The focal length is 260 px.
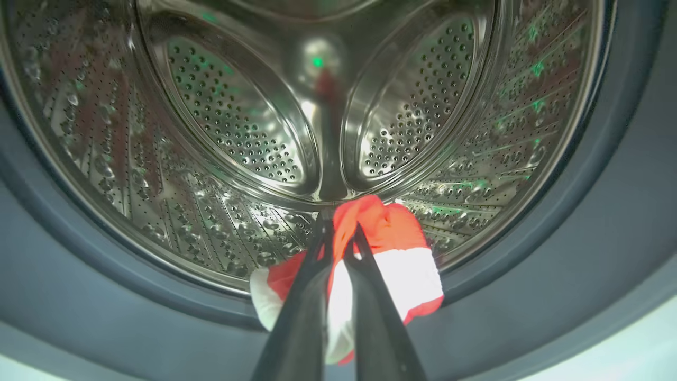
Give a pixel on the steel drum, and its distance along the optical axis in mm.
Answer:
(238, 127), 450 mm

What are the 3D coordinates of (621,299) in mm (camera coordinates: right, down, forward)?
(124, 41, 108)

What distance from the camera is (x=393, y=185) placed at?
508 mm

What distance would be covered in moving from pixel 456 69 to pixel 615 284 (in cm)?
36.4

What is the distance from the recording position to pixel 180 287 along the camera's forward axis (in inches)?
8.38

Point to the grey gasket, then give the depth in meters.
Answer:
(581,222), 0.129 meters

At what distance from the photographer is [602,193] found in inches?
4.72

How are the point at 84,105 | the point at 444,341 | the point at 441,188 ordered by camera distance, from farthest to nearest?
the point at 441,188 → the point at 84,105 → the point at 444,341

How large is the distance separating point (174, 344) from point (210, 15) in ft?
1.332

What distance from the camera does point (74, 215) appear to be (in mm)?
166

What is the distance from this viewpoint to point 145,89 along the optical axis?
0.377 m

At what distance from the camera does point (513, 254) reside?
16.5 cm

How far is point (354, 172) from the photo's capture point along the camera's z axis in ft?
1.635

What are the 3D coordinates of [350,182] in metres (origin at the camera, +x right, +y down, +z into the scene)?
(0.020, -0.046, 0.514)

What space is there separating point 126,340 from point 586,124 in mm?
293

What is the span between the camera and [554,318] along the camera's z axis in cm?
13.2

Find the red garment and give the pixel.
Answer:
[391, 227]

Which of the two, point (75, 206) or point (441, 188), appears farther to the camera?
point (441, 188)

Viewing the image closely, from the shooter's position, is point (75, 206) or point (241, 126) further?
point (241, 126)

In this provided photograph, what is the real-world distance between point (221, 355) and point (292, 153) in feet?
1.166
